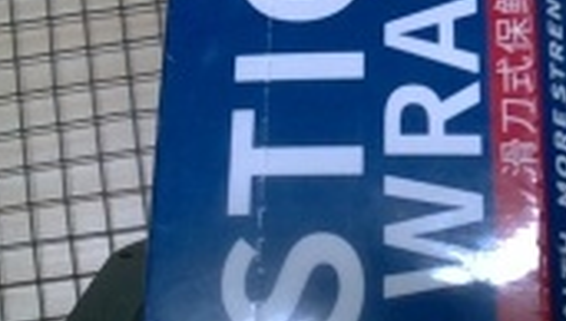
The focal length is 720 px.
Query: From the camera, how far is the box @ (378, 256) (cm)? Leave out the unit.
Result: 7.2
Query: Tell me the distance from the camera to the spot at (1, 143). I need it in cm. Leave out the unit.
Result: 24.7
Query: What's the straight distance from the spot at (77, 97) over to the box @ (378, 256) (cm)? Leave out the unit.
Result: 19.8
Query: I'd like the distance from the camera to the spot at (38, 193). I need it in cm. Leave out the unit.
Result: 24.3
Query: please estimate depth for the spot at (335, 302)
I need it in cm. Leave out the unit.
Result: 7.1
Query: Can you tell how far the spot at (143, 77) is from the camera (cm)? Leave out the unit.
Result: 25.2
Query: Along the viewing direction, how far away is the spot at (4, 64) (cm)? Leave out the unit.
Result: 25.4
Query: How far is the spot at (1, 143) from the spot at (38, 193) (cm)? Leave out the unit.
Result: 2.2
